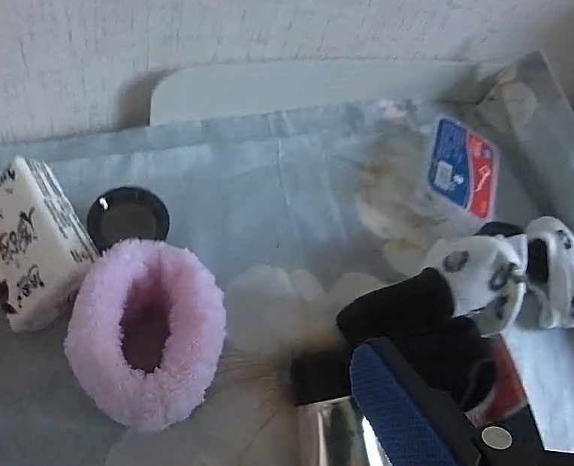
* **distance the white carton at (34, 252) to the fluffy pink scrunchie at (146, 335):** 5.5 centimeters
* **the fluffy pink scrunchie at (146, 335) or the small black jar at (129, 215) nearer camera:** the fluffy pink scrunchie
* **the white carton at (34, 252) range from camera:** 15.9 centimeters
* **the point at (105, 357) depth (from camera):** 13.8 centimeters
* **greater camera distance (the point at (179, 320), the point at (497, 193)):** the point at (497, 193)
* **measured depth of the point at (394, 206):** 25.9 centimeters
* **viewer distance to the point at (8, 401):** 15.3 centimeters
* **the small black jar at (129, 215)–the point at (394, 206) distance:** 14.4 centimeters
